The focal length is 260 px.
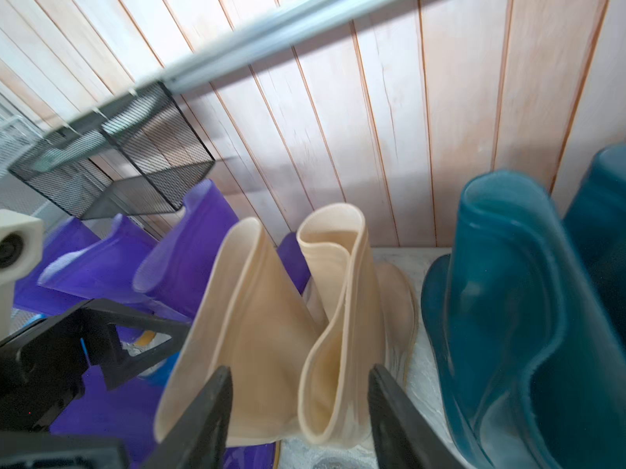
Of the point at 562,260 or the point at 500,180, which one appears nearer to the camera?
the point at 562,260

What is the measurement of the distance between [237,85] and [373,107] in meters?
0.206

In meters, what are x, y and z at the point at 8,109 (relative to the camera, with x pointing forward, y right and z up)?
(0.526, -0.650, 0.249)

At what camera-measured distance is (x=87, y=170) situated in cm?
53.9

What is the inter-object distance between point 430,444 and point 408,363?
1.143 ft

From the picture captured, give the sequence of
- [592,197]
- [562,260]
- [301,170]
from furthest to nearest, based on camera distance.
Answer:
[301,170] → [592,197] → [562,260]

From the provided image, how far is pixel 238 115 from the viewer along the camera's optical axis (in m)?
0.430

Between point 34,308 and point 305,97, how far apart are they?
0.552 meters

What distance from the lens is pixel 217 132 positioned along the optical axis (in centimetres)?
46.9

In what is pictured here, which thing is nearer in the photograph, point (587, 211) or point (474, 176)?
point (587, 211)

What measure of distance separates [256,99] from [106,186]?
42.1cm

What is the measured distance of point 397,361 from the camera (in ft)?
1.194

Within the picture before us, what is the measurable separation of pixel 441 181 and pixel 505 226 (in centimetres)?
24.8

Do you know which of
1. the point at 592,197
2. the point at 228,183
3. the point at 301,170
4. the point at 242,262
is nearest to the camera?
the point at 592,197

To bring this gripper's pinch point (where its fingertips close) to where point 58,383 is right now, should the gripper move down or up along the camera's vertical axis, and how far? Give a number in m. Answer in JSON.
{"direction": "down", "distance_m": 0.035}

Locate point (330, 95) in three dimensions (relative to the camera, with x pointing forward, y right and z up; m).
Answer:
(0.359, 0.022, 0.179)

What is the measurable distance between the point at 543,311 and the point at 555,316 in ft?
0.049

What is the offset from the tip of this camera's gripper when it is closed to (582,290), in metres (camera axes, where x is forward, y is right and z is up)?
(0.031, 0.127, 0.025)

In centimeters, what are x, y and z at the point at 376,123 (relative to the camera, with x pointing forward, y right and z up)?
(36.6, 8.7, 14.4)

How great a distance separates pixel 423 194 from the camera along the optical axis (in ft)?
1.374

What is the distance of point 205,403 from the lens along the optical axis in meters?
0.068

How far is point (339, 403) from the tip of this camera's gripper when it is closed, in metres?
0.055

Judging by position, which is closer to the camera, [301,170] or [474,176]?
[474,176]

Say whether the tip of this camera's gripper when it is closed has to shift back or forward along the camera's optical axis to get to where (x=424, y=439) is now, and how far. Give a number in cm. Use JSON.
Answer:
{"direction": "back", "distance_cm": 3.2}

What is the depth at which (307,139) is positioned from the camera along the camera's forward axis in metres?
0.422

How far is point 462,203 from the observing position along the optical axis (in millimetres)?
178

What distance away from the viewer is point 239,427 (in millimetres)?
76
